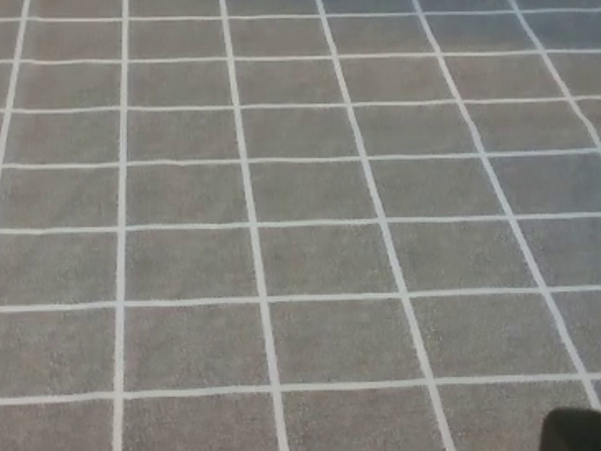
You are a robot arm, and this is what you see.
measured depth of the surface at x=554, y=5: 55.8 cm
depth at the surface at x=152, y=282: 36.3 cm
viewer distance to the surface at x=341, y=379: 33.3 cm
the surface at x=134, y=170 distance to camera: 41.6 cm
viewer distance to the surface at x=288, y=259: 37.9 cm
the surface at x=503, y=430 observed depth: 32.4 cm
